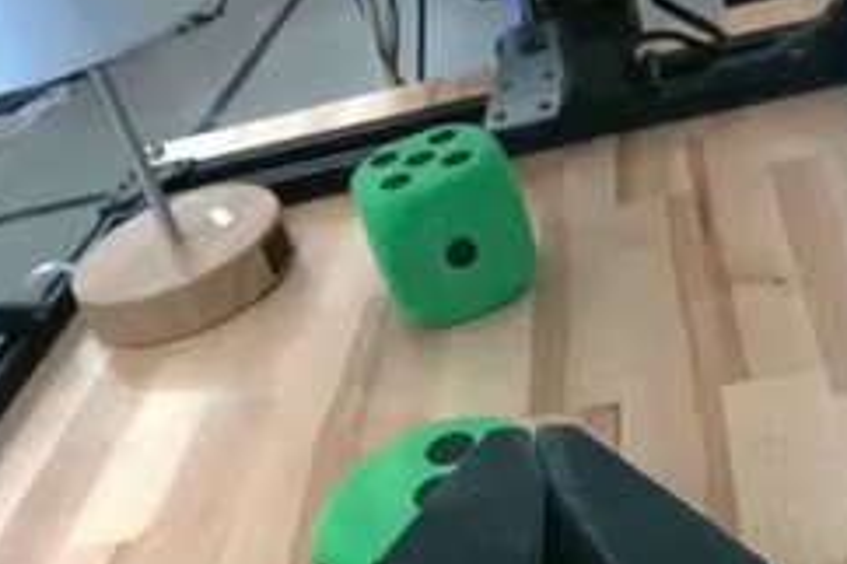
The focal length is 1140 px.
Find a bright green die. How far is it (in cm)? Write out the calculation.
Location: (435, 183)
Edges: (415, 139), (482, 308)
Size in pixels = √((482 − 415)² + (308 − 139)²) = 182 px
Actual size ≈ 9.6 cm
Depth = focal length × actual size / size in pixels = 1140 × 9.6 / 182 = 60.1 cm
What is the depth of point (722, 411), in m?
0.477
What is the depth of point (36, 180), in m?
3.765
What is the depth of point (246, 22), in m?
4.362
